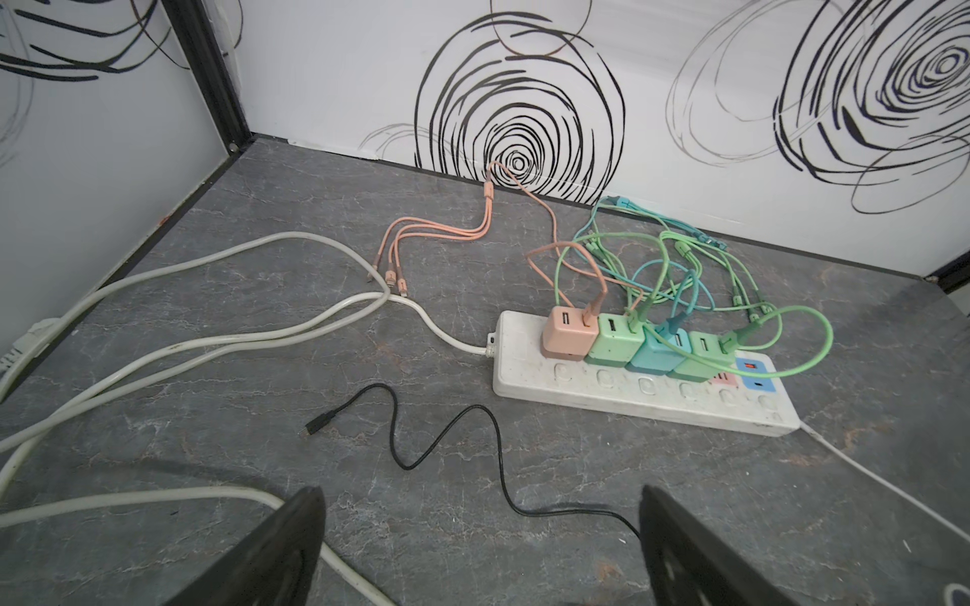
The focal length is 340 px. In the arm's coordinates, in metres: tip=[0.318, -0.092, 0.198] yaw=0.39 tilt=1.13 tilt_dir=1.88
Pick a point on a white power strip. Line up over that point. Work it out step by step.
White power strip: at (722, 402)
Going straight down, the gripper lands at: (430, 556)
Error right in the picture ≈ 0.268 m
Error up in the picture ≈ 0.115 m
Picture right, in the arm's axes = (cos(yaw), sin(yaw)) = (cos(0.39), sin(0.39)) = (0.925, 0.380)
Picture up, in the arm's axes = (-sin(yaw), cos(yaw)) = (-0.380, 0.925)
Move = error right · picture right + error up · picture up = 0.268 · (0.925, 0.380) + 0.115 · (-0.380, 0.925) = (0.204, 0.208) m
Target = tip + move = (0.318, -0.092) + (0.204, 0.208) = (0.522, 0.116) m
Distance to move = √(0.204² + 0.208²) = 0.291 m
Lined up before the move (within 0.02 m)? 0.291 ≥ 0.02, so no
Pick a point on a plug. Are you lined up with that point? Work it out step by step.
Plug: at (567, 333)
Going straight down, the gripper lands at: (430, 556)
Error right in the picture ≈ 0.100 m
Error up in the picture ≈ 0.145 m
Picture right, in the arm's axes = (cos(yaw), sin(yaw)) = (cos(0.39), sin(0.39)) = (0.925, 0.380)
Picture up, in the arm's axes = (-sin(yaw), cos(yaw)) = (-0.380, 0.925)
Move = error right · picture right + error up · picture up = 0.100 · (0.925, 0.380) + 0.145 · (-0.380, 0.925) = (0.037, 0.172) m
Target = tip + move = (0.318, -0.092) + (0.037, 0.172) = (0.355, 0.080) m
Distance to move = √(0.037² + 0.172²) = 0.176 m
Lined up (within 0.02 m)? 0.176 ≥ 0.02, so no
